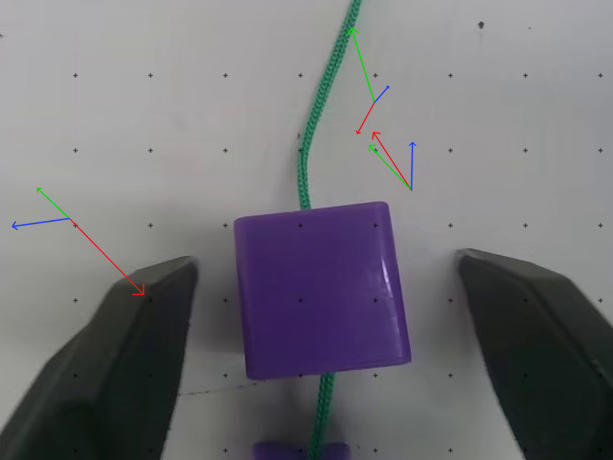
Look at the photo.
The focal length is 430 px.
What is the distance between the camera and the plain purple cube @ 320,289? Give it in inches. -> 3.3in
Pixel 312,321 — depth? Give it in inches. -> 3.2in
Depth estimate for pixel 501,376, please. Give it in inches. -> 3.2in
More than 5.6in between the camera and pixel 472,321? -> no
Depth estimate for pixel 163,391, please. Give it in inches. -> 3.0in
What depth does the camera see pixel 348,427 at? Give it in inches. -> 3.9in
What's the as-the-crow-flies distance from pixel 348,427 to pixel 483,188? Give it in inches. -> 2.6in
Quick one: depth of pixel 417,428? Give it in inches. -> 3.8in
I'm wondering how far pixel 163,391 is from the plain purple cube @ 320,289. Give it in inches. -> 1.3in
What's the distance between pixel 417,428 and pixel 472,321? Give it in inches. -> 1.1in
